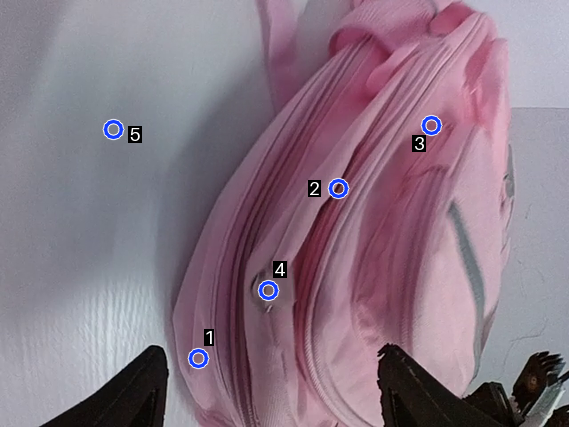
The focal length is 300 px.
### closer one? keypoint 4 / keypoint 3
keypoint 4

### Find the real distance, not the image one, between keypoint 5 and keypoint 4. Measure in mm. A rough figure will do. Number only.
102

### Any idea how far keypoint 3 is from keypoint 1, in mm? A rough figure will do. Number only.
174

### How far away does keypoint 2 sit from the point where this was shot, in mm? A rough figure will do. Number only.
131

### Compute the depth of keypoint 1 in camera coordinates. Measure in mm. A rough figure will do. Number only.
140

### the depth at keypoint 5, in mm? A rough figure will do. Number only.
125

